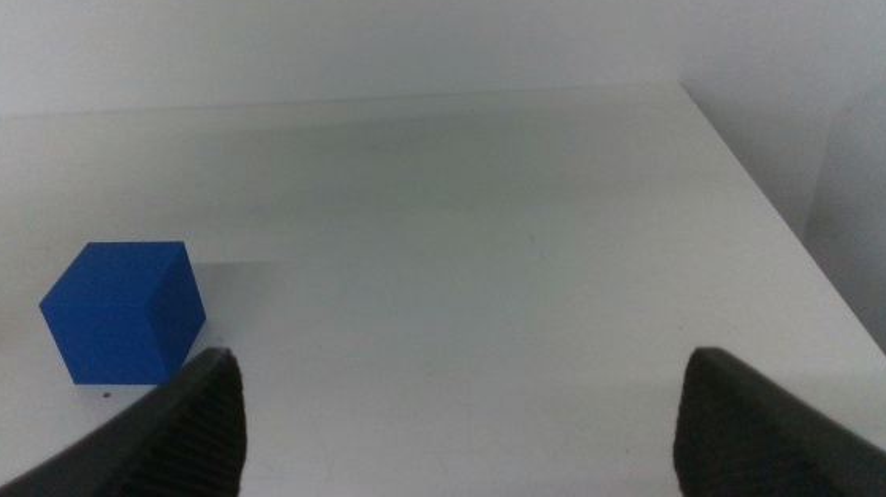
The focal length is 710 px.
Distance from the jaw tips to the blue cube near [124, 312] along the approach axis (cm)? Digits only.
18.0

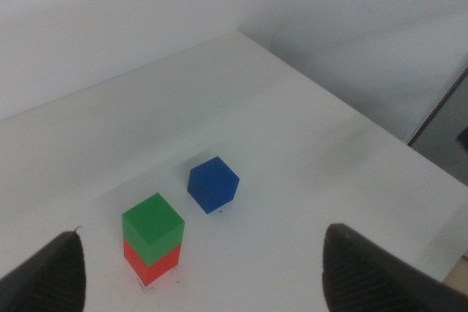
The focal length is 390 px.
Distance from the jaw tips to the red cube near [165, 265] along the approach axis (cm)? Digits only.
29.2

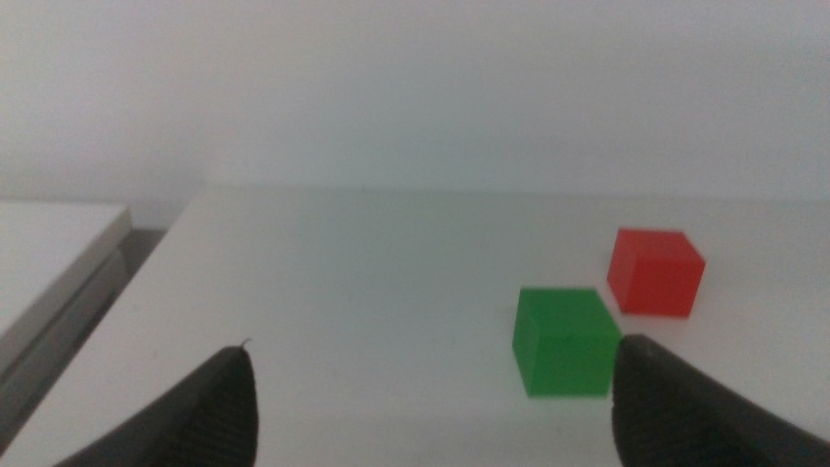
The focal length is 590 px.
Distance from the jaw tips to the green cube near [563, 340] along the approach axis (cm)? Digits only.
19.5

